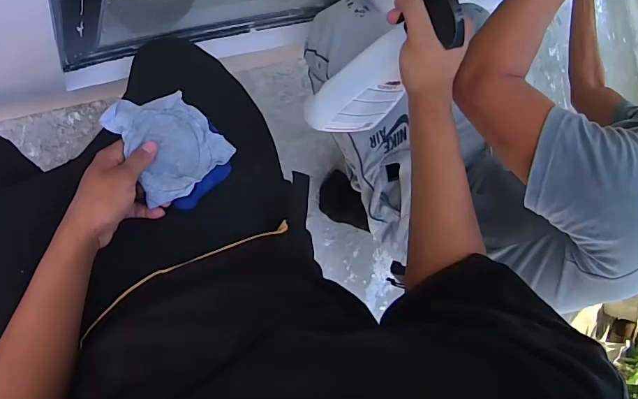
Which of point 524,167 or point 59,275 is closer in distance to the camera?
point 59,275

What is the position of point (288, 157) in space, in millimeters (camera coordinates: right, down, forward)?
(-63, -87, 895)

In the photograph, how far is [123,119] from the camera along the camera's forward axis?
1.379 ft

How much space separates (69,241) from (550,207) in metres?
0.468

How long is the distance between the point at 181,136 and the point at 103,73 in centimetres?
21.8

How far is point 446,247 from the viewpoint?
40.5 cm

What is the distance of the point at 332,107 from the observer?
50.2 centimetres

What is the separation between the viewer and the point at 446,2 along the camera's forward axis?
33.8 centimetres

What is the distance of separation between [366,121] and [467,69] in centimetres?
15.2

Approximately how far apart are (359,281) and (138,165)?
0.718 metres

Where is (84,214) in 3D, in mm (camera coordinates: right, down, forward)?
(-215, 20, 360)

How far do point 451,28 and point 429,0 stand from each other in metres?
0.032

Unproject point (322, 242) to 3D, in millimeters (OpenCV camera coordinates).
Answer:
(11, 94, 953)

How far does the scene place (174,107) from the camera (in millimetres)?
469

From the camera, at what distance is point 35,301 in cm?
32.7

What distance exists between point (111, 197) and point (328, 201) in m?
0.621

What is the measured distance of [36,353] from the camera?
31.1 cm

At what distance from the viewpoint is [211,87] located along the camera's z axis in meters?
0.574

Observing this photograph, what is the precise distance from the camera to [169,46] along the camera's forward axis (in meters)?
0.560
